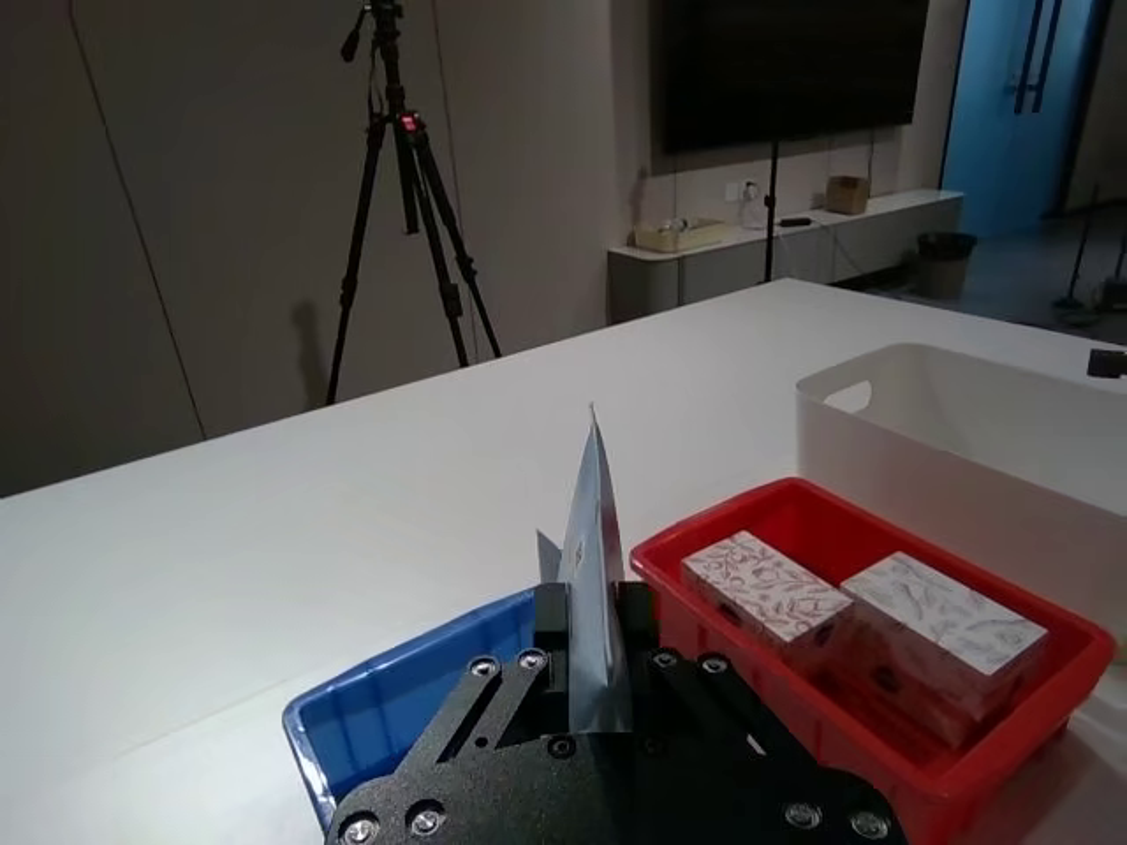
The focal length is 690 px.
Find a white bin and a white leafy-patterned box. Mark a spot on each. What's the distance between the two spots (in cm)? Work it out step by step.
White bin: at (1043, 506), depth ≈ 44.2 cm
White leafy-patterned box: at (780, 602), depth ≈ 41.1 cm
Offset in the image plane ≈ 18.8 cm
Depth offset = 44.2 − 41.1 = 3.1 cm
Total distance = √(offset in the image plane² + depth offset²) = √(18.8² + 3.1²) = 19.1 cm
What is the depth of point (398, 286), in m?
1.954
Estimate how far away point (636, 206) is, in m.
2.627
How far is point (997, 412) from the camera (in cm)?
64.3
